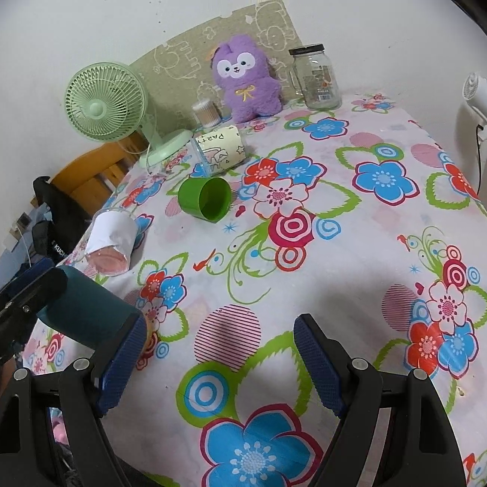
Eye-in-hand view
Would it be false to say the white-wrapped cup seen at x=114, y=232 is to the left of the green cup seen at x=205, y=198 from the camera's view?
No

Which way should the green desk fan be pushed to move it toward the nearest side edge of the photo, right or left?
Left

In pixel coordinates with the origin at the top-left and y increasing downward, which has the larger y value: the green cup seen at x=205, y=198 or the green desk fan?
The green cup

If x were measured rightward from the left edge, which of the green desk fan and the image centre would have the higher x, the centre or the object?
The centre

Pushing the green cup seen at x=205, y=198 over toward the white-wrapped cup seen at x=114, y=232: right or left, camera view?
Left

